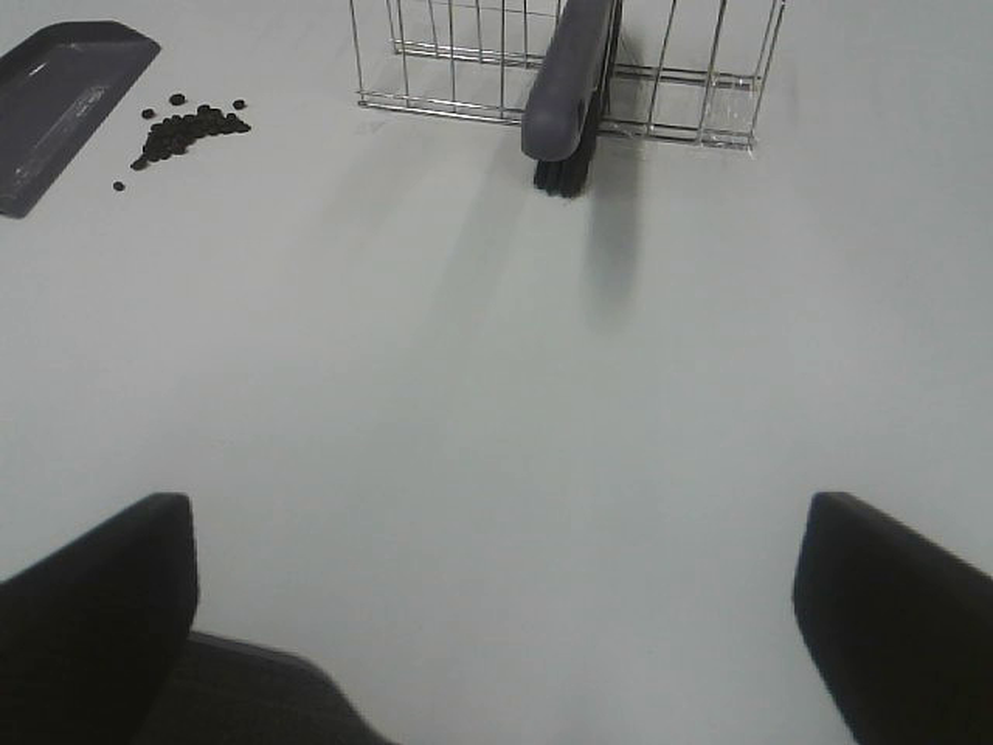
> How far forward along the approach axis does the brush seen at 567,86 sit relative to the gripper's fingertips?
11.4 in
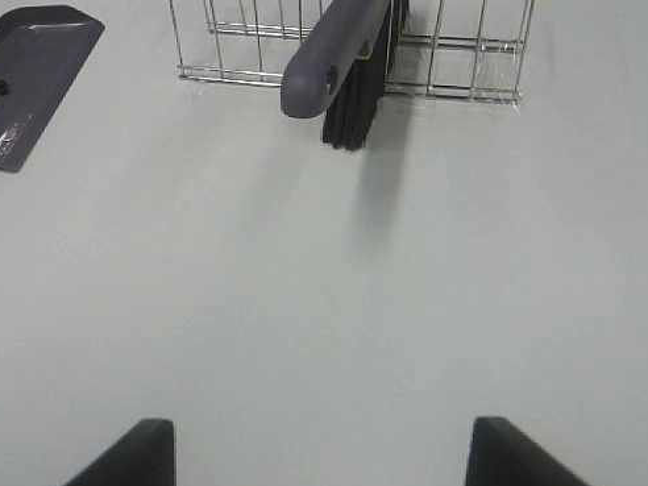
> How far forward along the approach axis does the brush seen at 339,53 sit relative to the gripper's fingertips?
11.3 in
